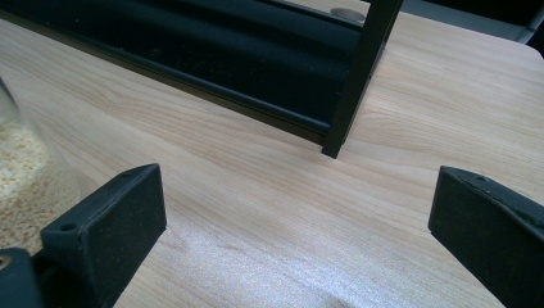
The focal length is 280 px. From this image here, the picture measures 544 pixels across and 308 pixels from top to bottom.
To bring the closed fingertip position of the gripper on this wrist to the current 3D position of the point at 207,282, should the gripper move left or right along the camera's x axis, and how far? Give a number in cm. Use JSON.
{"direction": "left", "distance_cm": 4.3}

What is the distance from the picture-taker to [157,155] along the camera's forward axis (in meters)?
0.202

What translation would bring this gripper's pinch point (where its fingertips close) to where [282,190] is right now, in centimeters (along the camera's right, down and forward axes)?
(-0.1, 1.8, 7.7)

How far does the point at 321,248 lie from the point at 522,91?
29.0cm

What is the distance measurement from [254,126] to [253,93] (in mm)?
29

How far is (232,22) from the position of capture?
312 mm

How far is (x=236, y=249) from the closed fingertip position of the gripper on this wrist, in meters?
0.075

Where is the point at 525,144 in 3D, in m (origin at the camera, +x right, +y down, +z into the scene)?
(0.217, -0.008, 0.237)

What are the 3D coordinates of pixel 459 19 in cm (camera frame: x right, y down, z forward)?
(83.1, -59.1, 122.0)

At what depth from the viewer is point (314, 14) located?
0.330 m

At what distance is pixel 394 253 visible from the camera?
167 millimetres

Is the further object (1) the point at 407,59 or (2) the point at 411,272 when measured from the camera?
(1) the point at 407,59

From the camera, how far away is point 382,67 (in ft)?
0.979

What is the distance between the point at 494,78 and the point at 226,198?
0.316m

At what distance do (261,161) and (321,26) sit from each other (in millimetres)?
202

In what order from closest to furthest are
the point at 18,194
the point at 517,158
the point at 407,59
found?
the point at 18,194
the point at 517,158
the point at 407,59

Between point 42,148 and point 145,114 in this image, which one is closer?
point 42,148

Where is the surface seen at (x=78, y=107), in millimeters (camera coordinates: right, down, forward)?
(-161, -39, 231)

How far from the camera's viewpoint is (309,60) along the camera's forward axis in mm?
270

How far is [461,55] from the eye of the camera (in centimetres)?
32.8

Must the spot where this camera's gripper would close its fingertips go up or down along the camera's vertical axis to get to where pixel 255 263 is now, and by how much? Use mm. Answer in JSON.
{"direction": "down", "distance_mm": 55}

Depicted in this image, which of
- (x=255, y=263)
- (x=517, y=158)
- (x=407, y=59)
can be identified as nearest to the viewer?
(x=255, y=263)

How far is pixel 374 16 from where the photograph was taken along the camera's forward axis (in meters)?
0.149

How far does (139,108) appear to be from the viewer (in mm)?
232

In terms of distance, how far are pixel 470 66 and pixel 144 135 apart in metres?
0.349

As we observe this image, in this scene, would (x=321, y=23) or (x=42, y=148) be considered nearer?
(x=42, y=148)

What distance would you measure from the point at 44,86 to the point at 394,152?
307 millimetres
